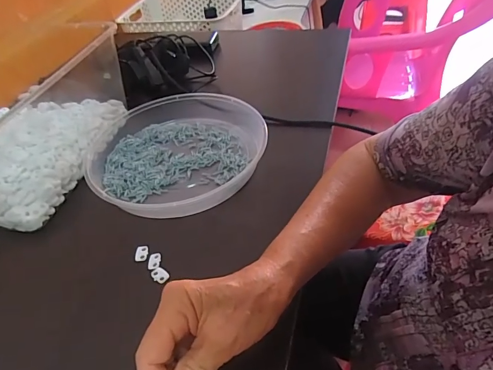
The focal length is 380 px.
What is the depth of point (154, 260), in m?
0.395
